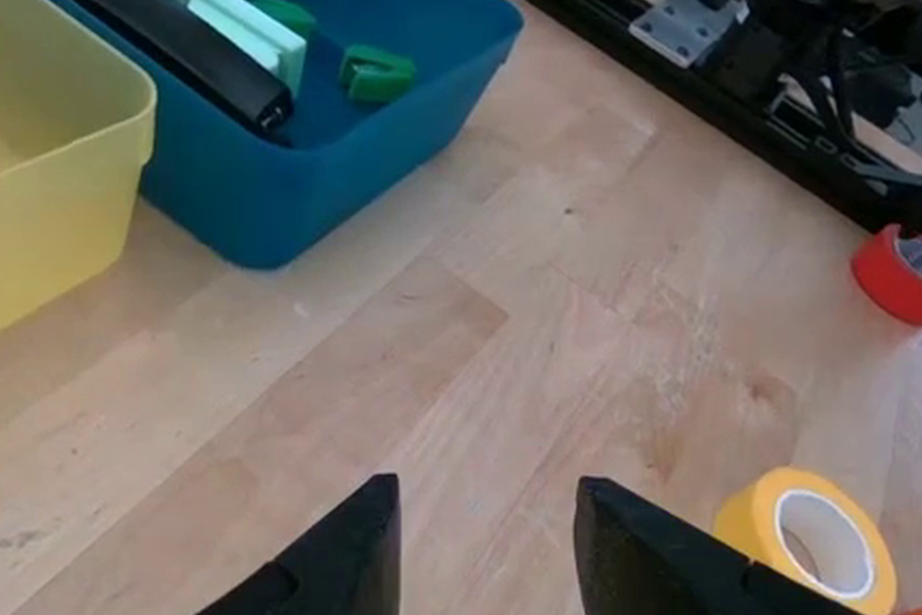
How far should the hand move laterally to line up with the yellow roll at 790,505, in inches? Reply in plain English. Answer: Lining my fingers up with the yellow roll at 790,505 takes a sideways move of 5.2 in to the right.
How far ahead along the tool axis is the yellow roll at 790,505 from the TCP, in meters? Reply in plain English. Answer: Only counting the approach direction, the yellow roll at 790,505 is forward of the fingertip plane by 0.135 m.
